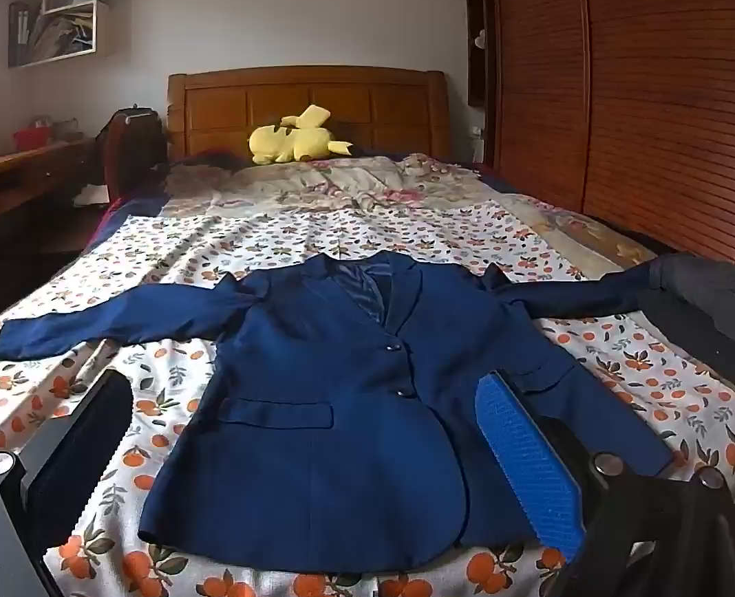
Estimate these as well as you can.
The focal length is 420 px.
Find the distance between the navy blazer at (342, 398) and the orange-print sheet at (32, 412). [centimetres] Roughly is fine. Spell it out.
Thirty-eight centimetres
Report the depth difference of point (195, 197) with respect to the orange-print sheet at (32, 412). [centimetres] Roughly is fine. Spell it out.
One hundred twelve centimetres
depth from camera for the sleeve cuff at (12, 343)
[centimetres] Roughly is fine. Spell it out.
Fifty-one centimetres
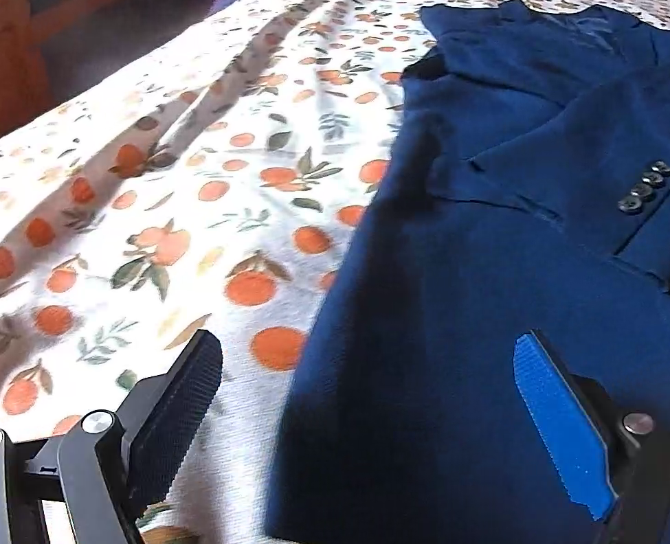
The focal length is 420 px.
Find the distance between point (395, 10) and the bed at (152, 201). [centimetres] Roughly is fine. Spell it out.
Fifty centimetres
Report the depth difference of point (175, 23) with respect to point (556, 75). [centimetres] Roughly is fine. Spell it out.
Eighty-two centimetres
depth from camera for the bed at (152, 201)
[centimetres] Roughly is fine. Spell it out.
Twenty-six centimetres
